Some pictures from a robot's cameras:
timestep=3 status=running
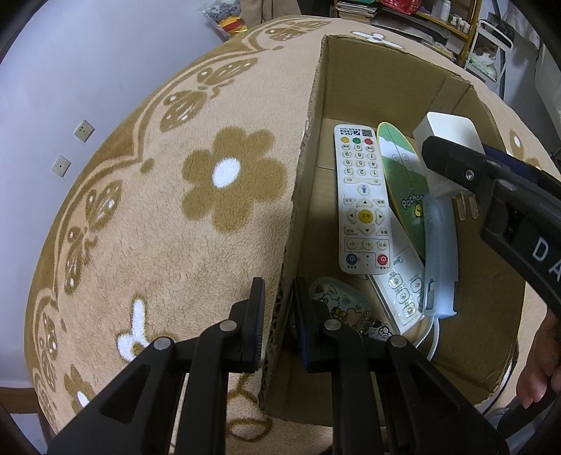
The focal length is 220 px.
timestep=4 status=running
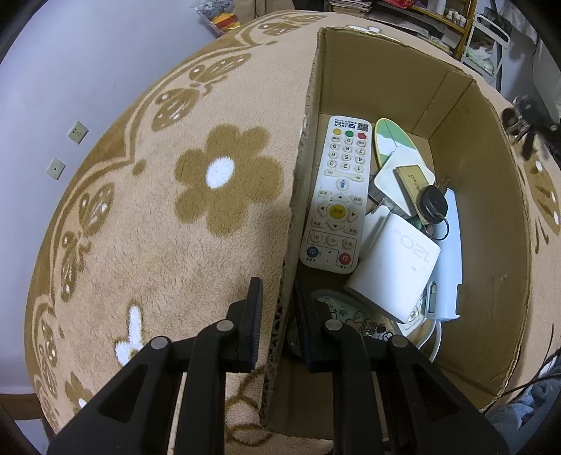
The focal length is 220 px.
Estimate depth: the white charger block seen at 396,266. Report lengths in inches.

About 4.9 inches.

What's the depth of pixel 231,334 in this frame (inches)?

The camera is 2.9 inches from pixel 231,334.

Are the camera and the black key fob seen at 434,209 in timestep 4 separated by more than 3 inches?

yes

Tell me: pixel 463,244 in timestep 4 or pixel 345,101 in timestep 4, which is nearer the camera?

Pixel 463,244 in timestep 4 is nearer the lens.

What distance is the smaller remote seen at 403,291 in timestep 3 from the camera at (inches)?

5.8 inches.

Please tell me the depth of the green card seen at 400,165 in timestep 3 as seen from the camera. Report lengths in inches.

The depth is 7.1 inches.

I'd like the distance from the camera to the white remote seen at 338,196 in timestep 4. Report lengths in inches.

About 6.1 inches.

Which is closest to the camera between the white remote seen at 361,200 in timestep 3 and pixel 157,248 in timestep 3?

Closer: the white remote seen at 361,200 in timestep 3

